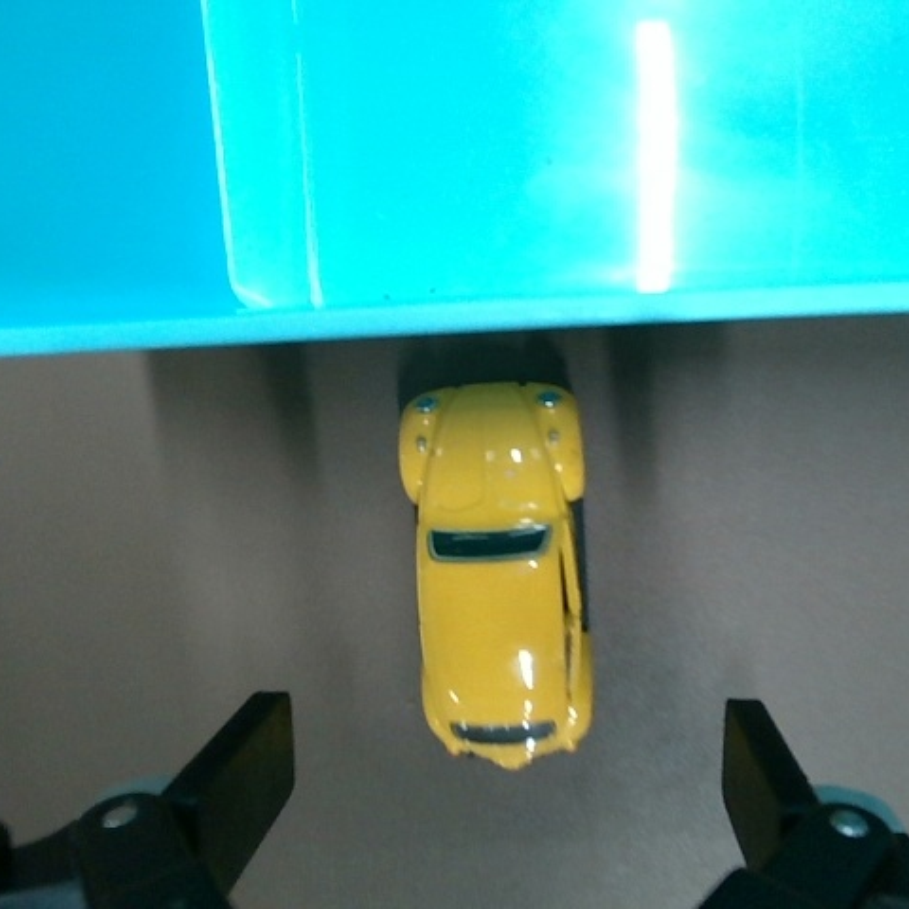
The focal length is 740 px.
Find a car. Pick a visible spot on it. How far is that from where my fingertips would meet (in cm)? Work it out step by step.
Where the fingertips would meet: pixel (509, 740), depth ≈ 16.4 cm
Car: pixel (493, 449), depth ≈ 18.6 cm
Forward = object depth − fingertip depth = 18.6 − 16.4 = 2.2 cm
Right of the fingertips ≈ -0.5 cm
Down from the fingertips ≈ -6.5 cm
Total distance = √(forward² + right² + down²) = √(2.2² + (-0.5)² + (-6.5)²) = 6.9 cm
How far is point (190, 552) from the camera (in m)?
0.214
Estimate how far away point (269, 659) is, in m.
0.219
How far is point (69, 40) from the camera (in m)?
0.144
